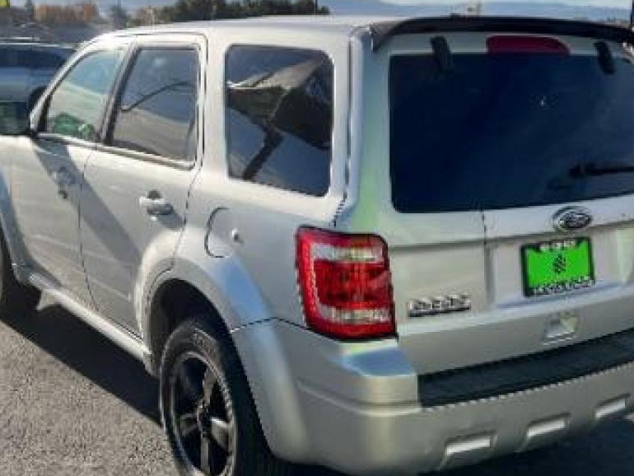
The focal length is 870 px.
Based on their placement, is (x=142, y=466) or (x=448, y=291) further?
(x=142, y=466)

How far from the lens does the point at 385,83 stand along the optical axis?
281 cm

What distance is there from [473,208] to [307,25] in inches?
36.4

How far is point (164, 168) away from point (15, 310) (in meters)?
2.51

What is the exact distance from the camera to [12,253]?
5.22 m

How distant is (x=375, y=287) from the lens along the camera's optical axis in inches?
106

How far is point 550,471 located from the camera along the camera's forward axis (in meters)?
3.86

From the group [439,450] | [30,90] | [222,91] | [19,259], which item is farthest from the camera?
[30,90]

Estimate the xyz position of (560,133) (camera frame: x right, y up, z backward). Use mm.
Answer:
(858, 365, -3104)

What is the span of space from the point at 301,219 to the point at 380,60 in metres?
0.57

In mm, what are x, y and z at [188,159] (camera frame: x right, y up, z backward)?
(-507, 307, -3464)

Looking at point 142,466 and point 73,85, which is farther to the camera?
point 73,85

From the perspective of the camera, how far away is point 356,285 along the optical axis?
270 cm

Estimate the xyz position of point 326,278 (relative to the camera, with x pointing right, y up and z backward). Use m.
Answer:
(0.03, -0.13, -2.71)

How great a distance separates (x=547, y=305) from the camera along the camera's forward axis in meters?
3.02

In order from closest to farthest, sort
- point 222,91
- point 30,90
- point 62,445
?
point 222,91, point 62,445, point 30,90

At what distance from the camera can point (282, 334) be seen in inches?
113

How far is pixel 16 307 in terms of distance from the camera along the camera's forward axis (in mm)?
5566

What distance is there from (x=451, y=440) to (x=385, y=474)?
0.25 metres

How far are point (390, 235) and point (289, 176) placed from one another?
45 cm

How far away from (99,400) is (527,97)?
8.88 ft

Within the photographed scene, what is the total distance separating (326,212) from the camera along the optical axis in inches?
107

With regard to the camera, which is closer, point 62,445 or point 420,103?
point 420,103
